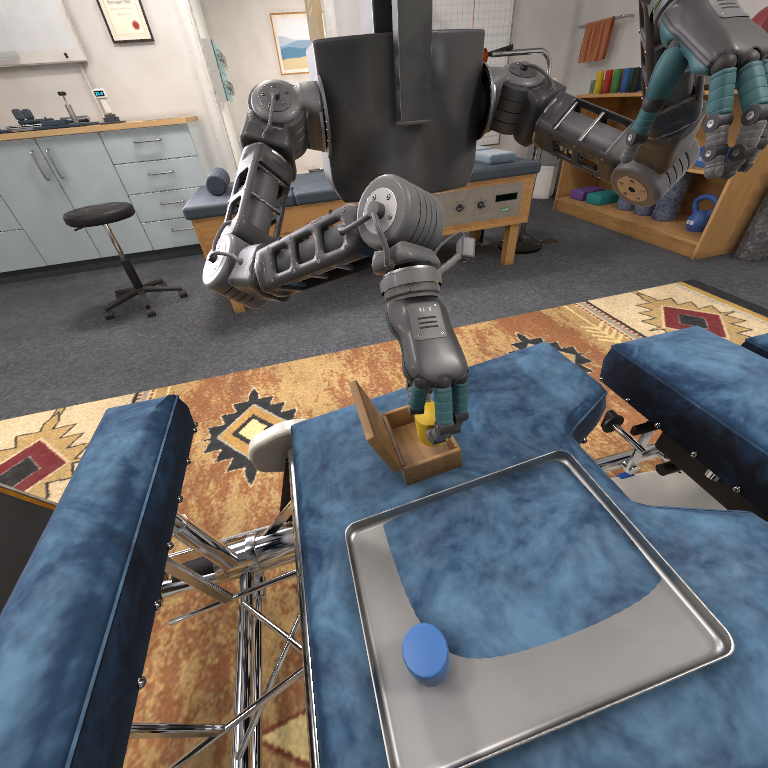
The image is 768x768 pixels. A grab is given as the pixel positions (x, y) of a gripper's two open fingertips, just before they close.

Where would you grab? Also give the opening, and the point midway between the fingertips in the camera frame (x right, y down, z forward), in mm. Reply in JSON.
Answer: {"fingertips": [[399, 677], [457, 640]], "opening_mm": 61, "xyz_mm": [41, 251, 325]}

